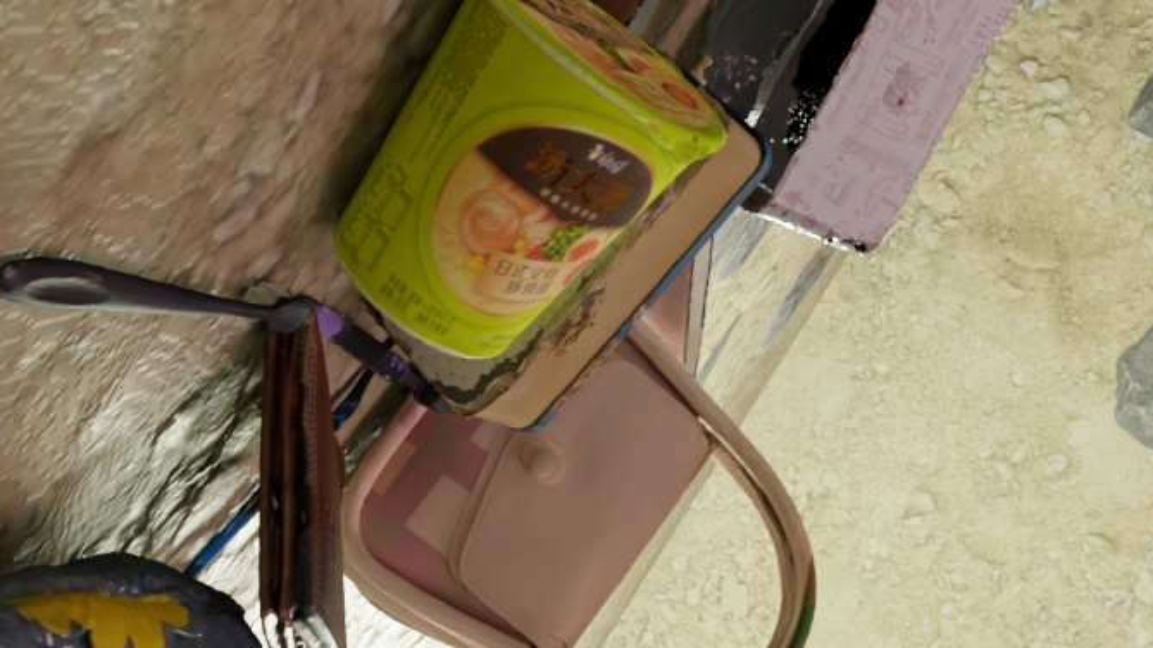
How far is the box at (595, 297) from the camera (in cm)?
67.2
